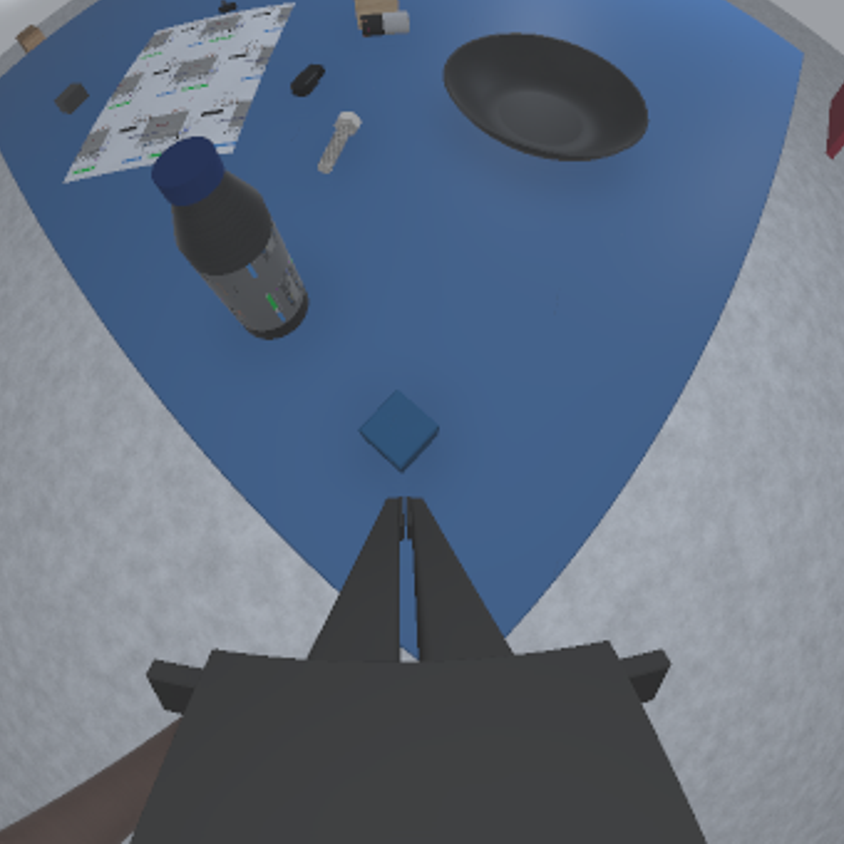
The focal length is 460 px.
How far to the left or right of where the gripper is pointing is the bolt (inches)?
1.9 inches left
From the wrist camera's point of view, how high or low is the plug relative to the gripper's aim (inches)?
10.5 inches up
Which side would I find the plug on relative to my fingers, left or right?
Left
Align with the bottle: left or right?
Left
